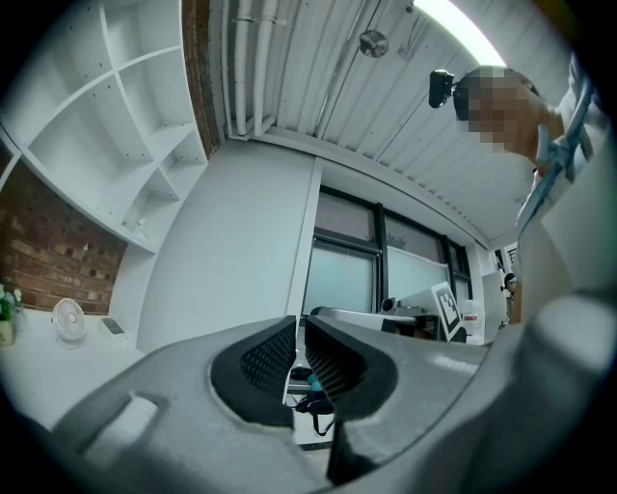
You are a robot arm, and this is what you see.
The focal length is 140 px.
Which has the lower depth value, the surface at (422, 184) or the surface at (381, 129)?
I'd say the surface at (381, 129).
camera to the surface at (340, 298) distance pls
1.42 m, roughly.
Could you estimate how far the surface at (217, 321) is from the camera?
The depth is 0.77 m.
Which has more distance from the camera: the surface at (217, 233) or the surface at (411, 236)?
My answer is the surface at (411, 236).
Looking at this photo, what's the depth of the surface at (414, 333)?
Maybe 0.12 m.
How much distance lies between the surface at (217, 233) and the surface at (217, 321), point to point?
The distance is about 0.62 m.
